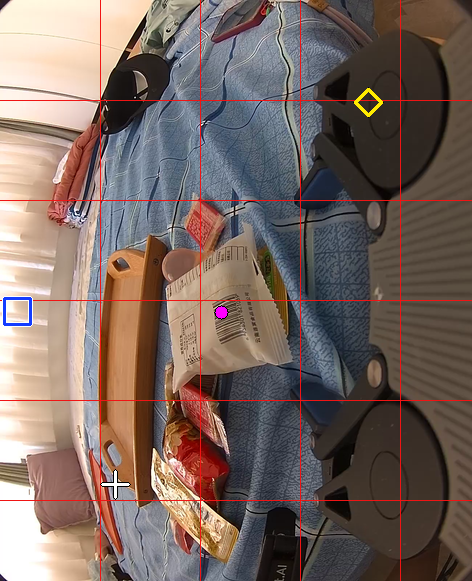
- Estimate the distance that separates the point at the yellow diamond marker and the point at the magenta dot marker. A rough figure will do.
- 0.13 m
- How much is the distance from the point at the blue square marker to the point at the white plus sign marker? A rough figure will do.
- 1.39 m
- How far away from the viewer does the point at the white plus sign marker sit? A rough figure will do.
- 0.47 m
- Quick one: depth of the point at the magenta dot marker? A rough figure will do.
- 0.16 m
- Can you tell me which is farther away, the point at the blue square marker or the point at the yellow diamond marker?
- the point at the blue square marker
